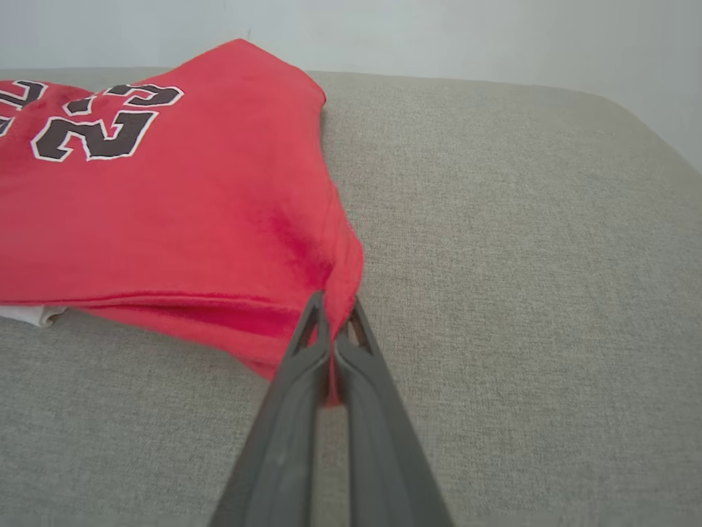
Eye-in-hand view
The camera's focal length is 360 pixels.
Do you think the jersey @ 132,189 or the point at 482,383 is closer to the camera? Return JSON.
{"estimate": "point at 482,383"}
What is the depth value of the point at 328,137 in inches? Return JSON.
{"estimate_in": 11.0}
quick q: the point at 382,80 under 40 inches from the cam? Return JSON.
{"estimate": true}
